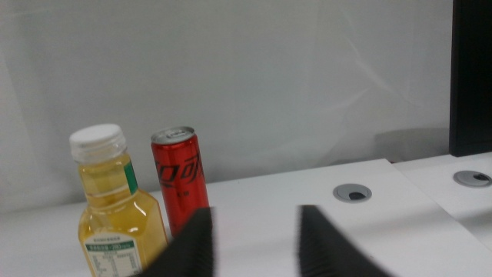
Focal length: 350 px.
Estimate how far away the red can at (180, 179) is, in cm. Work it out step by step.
Real span ≈ 5.4 cm
Edges: (160, 184), (203, 174)
Span in the image = √((203 - 160)² + (184 - 174)²) = 44 px
Distance = focal length · real span / span in the image = 350 · 5.4 / 44 = 43.0 cm
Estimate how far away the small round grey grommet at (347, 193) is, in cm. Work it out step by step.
Real span ≈ 5.7 cm
Edges: (333, 193), (371, 193)
Span in the image = 371 - 333 = 38 px
Distance = focal length · real span / span in the image = 350 · 5.7 / 38 = 52.5 cm
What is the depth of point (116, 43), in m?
0.54
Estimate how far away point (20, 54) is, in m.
0.52
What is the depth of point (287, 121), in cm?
63.3
